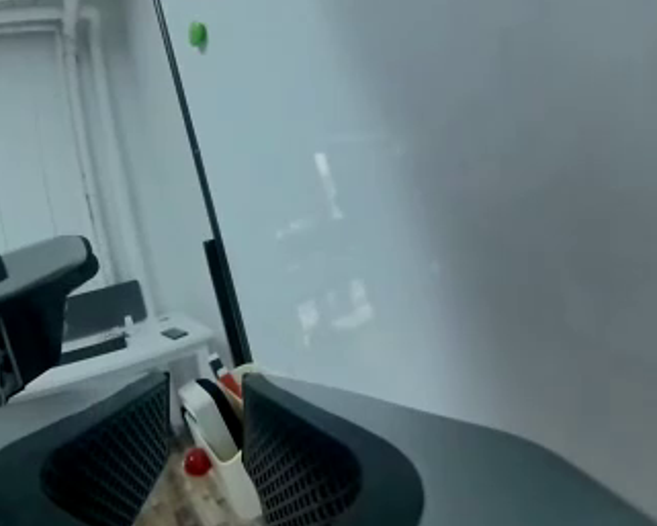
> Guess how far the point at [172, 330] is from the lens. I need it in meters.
It's roughly 1.34 m from the lens.
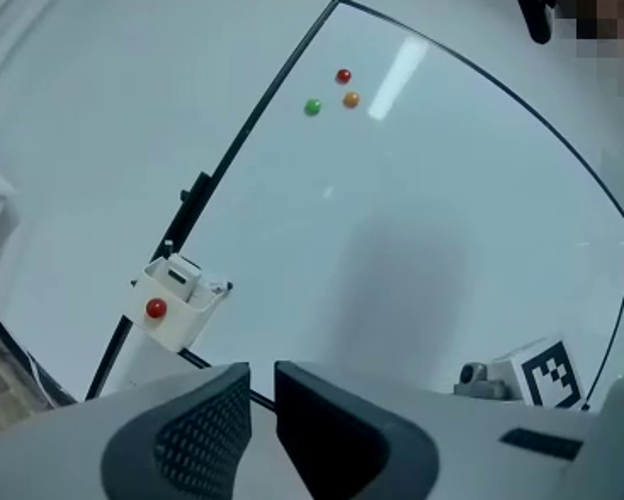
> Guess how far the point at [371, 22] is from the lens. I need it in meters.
It's roughly 0.51 m from the lens.
